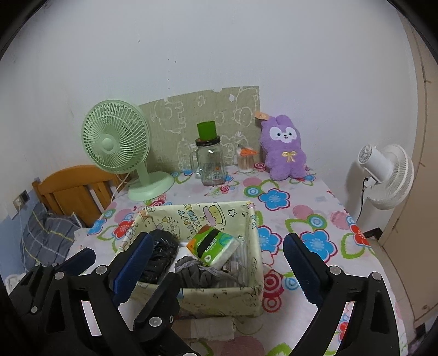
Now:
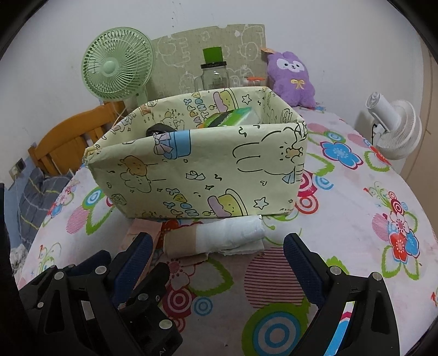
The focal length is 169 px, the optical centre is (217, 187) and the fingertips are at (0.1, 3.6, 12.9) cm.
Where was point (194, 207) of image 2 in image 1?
[189, 310]
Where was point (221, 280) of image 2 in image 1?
[206, 352]
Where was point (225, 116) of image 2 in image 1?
[211, 240]
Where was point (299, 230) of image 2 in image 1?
[260, 325]
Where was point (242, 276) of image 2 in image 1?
[219, 351]
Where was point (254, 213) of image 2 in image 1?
[230, 315]
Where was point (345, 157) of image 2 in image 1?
[320, 250]
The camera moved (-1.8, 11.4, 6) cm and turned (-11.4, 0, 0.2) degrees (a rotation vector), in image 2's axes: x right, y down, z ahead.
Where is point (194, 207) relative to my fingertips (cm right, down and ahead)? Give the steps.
Match in image 1: (189, 310)
Lens distortion: too large to triangulate
Estimated depth ≈ 16.0 cm
Right of the camera = (x - centre x) * depth / focal length = (194 - 217) * 16.0 / 169 = -2.2 cm
Down from the camera = (y - centre y) * depth / focal length = (207 - 187) * 16.0 / 169 = 1.9 cm
From the fingertips = (right, down, depth) - fingertips = (-2.2, 1.9, 16.0) - (0.1, 3.6, 12.9) = (-2.3, -1.7, 3.1) cm
Between the fingers? no
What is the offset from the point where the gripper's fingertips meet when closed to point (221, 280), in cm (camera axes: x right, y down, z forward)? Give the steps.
Match in image 1: (206, 352)
Lens distortion: too large to triangulate
Estimated depth ≈ 12.7 cm
Right of the camera ≈ 0.3 cm
Down from the camera ≈ 7.8 cm
From the fingertips = (right, down, depth) - fingertips = (0.3, 7.8, 12.7) - (0.1, 3.6, 12.9) = (0.2, 4.2, -0.2) cm
Between the fingers? no
